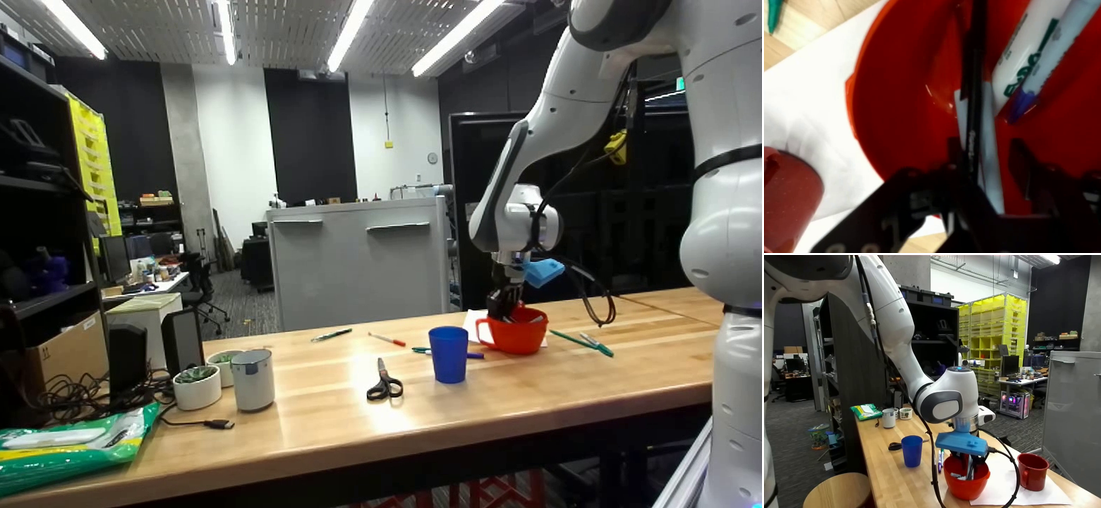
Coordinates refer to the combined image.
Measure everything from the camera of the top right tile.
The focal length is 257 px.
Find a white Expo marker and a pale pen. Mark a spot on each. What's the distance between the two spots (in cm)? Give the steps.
White Expo marker: pixel (1013, 70), depth ≈ 13.4 cm
Pale pen: pixel (992, 161), depth ≈ 13.8 cm
Offset in the image plane ≈ 4.9 cm
Depth offset = 13.8 - 13.4 = 0.4 cm
Straight-line distance = √(offset in the image plane² + depth offset²) = √(4.9² + 0.4²) = 4.9 cm
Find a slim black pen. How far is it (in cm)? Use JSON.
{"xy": [974, 105], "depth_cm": 13.8}
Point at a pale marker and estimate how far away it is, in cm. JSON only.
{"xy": [1052, 53], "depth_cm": 11.7}
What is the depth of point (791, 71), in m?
0.190
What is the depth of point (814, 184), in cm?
23.5
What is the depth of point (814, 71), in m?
0.189
